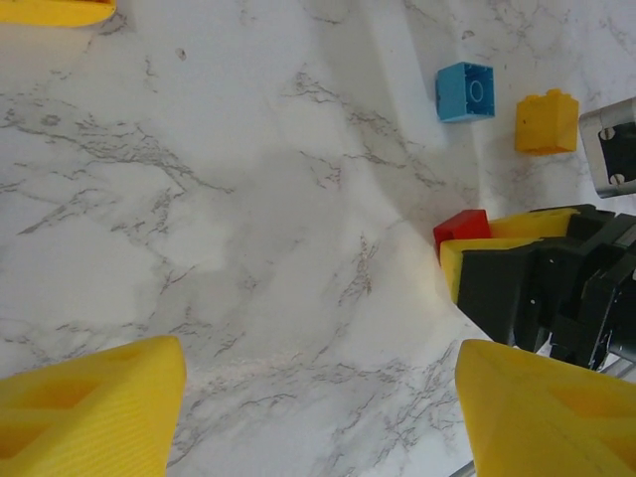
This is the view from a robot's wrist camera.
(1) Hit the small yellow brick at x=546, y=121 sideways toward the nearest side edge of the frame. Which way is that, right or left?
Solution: Right.
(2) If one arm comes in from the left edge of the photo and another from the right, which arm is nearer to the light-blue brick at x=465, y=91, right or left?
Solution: Right.
